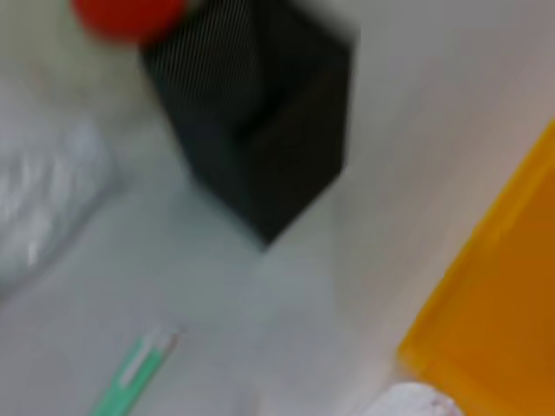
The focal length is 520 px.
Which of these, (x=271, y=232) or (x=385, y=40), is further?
(x=385, y=40)

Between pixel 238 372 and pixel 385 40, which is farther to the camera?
pixel 385 40

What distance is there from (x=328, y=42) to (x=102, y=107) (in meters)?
0.201

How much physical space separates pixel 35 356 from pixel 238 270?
0.129m

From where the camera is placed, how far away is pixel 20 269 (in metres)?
0.339

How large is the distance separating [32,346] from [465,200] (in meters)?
0.284

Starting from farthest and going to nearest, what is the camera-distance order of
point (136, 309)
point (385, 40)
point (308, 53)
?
point (385, 40), point (136, 309), point (308, 53)

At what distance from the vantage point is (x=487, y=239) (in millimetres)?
332

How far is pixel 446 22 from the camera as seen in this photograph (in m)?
0.411

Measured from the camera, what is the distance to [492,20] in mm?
409

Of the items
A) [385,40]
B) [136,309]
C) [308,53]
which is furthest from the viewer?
[385,40]

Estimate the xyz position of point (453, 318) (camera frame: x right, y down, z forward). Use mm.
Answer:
(101, 65, 314)

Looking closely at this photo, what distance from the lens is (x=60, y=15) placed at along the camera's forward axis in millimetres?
411

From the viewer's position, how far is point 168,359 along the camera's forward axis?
309mm

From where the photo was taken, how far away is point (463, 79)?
38.6cm

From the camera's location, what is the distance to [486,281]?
32.2 cm

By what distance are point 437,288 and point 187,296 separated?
0.152 metres

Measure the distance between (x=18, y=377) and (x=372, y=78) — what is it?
30.4 cm

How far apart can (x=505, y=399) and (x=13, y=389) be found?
27.9 cm

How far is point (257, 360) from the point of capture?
0.306m

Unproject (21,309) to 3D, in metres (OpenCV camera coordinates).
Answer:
(-0.162, 0.062, 0.328)

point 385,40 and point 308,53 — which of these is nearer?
point 308,53

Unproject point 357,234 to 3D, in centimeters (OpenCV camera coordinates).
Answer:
(4.8, 1.6, 33.7)
